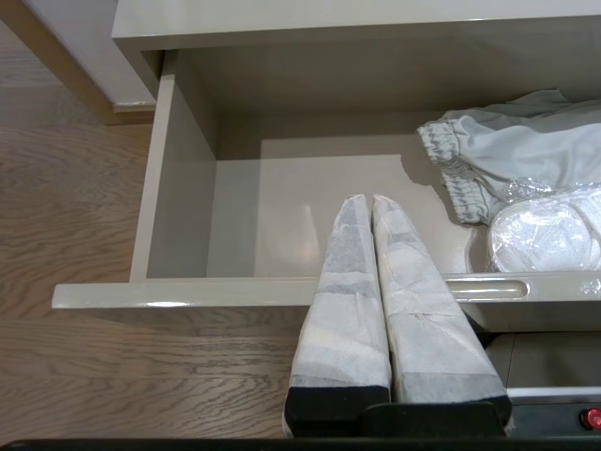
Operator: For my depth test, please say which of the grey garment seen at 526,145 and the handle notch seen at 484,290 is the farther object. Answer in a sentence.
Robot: My answer is the grey garment.
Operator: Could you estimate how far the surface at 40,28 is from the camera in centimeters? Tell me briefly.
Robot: About 85.6 cm from the camera.
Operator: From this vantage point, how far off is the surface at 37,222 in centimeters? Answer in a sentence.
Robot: I'd say 106.5 cm.
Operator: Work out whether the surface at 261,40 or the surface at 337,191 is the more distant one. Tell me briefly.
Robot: Probably the surface at 337,191.
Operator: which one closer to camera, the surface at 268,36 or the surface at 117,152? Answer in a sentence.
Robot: The surface at 268,36 is in front.
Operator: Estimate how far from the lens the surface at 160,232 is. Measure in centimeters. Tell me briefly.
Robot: Somewhere near 40.6 cm.
